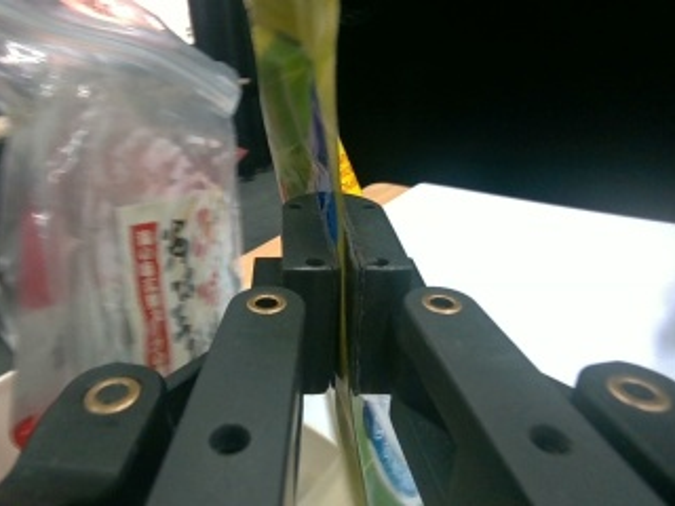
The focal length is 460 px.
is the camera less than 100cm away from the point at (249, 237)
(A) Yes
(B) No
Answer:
B
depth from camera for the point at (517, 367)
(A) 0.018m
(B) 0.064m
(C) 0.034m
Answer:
B
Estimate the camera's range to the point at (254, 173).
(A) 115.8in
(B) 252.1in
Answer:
A
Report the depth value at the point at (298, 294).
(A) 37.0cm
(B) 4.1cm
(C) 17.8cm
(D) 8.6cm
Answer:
D
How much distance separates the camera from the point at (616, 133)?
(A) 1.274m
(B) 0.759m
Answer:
B
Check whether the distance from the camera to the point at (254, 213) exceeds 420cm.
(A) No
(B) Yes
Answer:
A
